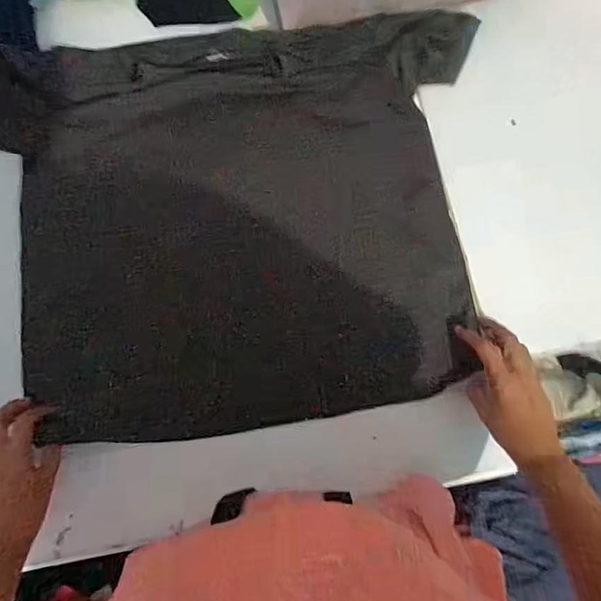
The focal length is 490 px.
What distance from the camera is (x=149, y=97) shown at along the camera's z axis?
1.955ft

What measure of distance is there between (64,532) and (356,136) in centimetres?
55.1

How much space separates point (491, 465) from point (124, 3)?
74.6 centimetres

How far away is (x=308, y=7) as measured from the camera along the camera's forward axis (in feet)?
1.827

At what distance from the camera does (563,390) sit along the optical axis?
84.6 cm

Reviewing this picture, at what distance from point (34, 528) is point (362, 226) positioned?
0.461 meters

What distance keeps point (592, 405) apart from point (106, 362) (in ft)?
2.382

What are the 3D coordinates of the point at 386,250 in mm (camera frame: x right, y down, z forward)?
(105, -68, 603)

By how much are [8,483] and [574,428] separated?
2.505ft

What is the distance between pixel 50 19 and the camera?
1.909 feet

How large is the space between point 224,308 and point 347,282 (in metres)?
0.158

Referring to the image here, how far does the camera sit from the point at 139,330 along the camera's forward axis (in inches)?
23.26

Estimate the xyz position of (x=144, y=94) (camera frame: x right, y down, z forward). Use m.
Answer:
(-0.206, -0.274, 0.594)

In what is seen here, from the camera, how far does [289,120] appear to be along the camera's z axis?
2.015 ft

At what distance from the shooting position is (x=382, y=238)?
1.985 ft

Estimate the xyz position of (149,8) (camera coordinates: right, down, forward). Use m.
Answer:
(-0.213, -0.410, 0.606)

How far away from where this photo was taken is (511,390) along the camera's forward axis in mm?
516

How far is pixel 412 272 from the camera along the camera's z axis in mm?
592
